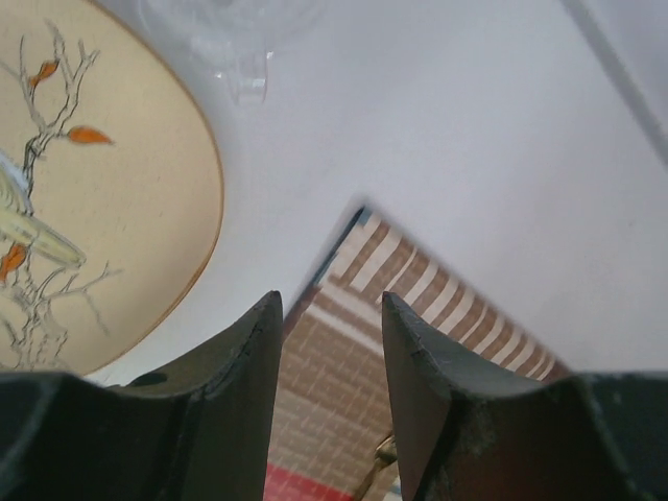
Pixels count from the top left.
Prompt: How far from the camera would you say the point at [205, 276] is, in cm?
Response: The camera is 25.7 cm from the point at [205, 276].

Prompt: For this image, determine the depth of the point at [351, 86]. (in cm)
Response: Roughly 27.5 cm from the viewpoint.

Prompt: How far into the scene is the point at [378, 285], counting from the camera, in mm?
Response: Maybe 304 mm.

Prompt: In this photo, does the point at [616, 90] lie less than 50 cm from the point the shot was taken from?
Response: yes

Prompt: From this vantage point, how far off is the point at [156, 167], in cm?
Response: Looks like 22.7 cm.

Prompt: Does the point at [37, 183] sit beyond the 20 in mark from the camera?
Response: no

